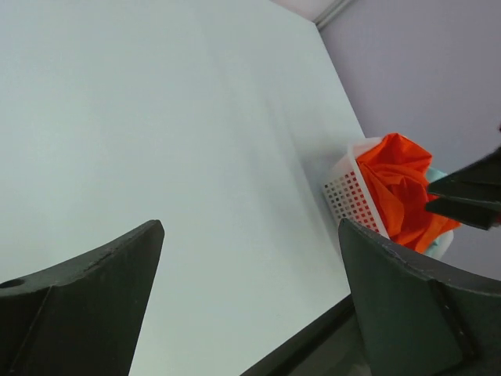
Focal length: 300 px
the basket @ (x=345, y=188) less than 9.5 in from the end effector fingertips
No
